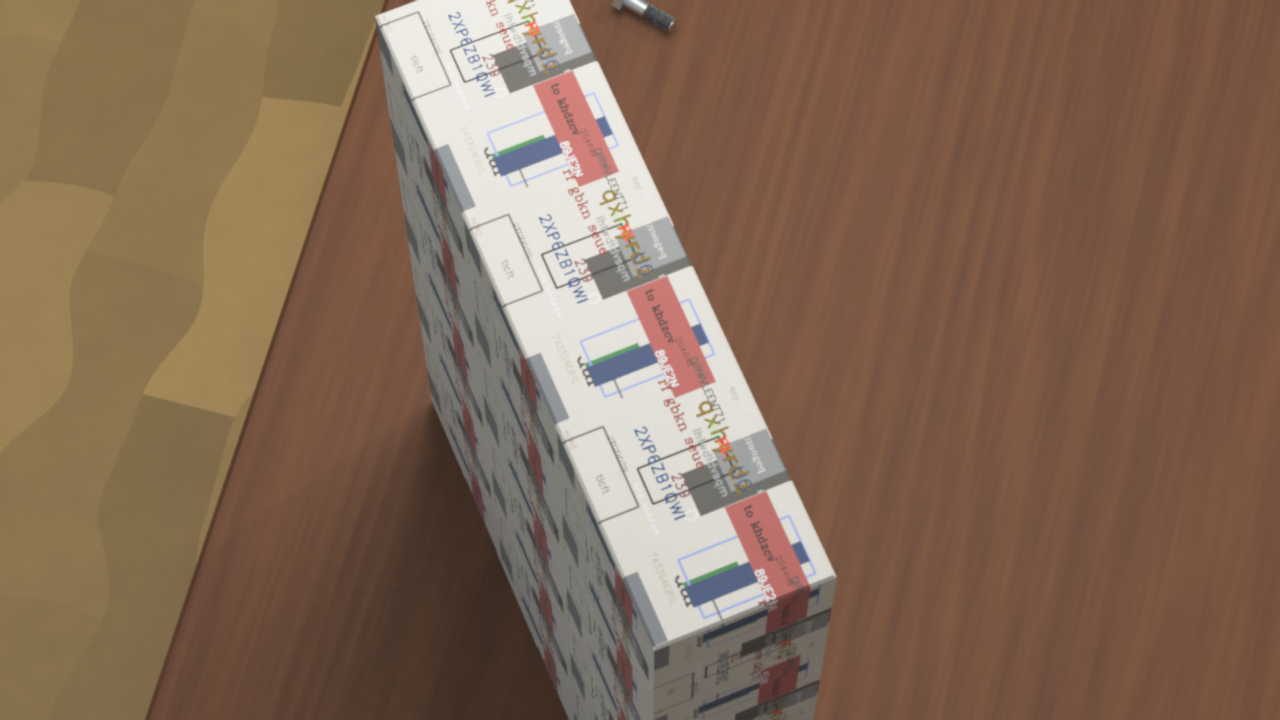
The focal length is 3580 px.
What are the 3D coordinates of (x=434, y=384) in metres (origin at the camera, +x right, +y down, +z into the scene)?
(-0.070, 0.008, 1.222)

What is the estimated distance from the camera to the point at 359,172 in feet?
4.226

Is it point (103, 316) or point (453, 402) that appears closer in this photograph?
point (453, 402)

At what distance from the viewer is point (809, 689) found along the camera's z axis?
1013 mm

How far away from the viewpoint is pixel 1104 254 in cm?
127.6

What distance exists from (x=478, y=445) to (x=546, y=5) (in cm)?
21.4

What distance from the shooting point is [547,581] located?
1.107m

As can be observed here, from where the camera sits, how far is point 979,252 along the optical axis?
50.26 inches

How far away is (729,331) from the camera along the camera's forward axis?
1265 mm

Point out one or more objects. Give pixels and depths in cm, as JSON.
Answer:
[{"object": "bolt", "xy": [647, 13], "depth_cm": 130.5}]

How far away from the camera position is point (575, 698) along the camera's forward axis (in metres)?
1.160

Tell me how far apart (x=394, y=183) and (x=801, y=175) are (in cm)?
14.6

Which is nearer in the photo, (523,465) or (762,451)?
(762,451)

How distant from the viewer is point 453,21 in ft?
3.221

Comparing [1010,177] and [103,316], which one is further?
[103,316]

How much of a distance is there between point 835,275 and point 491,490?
17.3cm

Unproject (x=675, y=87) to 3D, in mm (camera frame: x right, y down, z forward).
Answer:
(13, -99, 1301)

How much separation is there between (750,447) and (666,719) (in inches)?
3.55
